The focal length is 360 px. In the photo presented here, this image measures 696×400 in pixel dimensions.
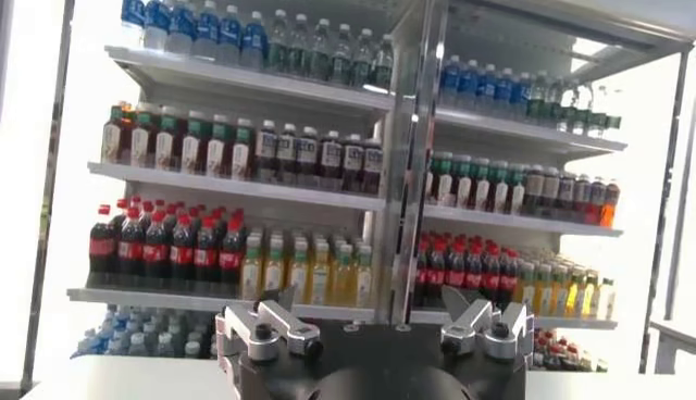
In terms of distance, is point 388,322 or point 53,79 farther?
point 53,79

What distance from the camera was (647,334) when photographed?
4.183ft

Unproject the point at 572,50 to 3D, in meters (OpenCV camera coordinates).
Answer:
(0.966, -0.669, 1.545)

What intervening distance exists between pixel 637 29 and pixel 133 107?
171.5cm

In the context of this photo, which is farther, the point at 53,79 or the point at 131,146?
the point at 53,79

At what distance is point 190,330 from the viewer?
1168mm

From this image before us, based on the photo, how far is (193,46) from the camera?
1101 mm

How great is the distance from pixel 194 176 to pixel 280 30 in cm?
53.8

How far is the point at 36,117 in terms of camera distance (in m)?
1.458

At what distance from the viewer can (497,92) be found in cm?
133.7

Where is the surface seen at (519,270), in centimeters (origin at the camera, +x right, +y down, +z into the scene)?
(62.8, 24.8, 133.1)

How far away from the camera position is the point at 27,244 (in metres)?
1.486

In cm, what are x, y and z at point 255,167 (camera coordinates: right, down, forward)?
(-30.7, -11.4, 113.7)

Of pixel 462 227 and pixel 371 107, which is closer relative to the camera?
pixel 371 107

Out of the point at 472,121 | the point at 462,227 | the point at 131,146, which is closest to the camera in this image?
the point at 131,146

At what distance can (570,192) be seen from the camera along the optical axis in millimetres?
1362

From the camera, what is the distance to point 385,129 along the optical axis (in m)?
1.266

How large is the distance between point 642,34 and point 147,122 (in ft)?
5.666

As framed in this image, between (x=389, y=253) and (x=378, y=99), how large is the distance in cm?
50.7

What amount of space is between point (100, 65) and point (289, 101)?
0.758 meters

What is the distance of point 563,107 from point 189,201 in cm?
149.4

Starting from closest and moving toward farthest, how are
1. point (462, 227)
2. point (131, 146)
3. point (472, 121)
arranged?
point (131, 146) < point (472, 121) < point (462, 227)

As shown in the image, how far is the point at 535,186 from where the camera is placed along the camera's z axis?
1.339 metres
